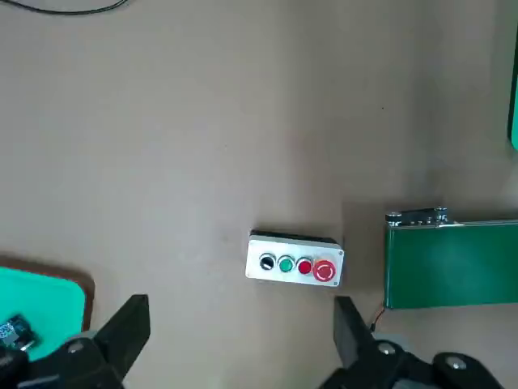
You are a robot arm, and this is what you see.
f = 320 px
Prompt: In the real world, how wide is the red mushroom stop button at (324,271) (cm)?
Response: 3.8cm

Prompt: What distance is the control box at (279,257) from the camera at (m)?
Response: 0.555m

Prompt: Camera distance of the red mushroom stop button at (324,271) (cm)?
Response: 54.1cm

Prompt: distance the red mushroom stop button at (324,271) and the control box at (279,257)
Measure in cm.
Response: 8.1cm

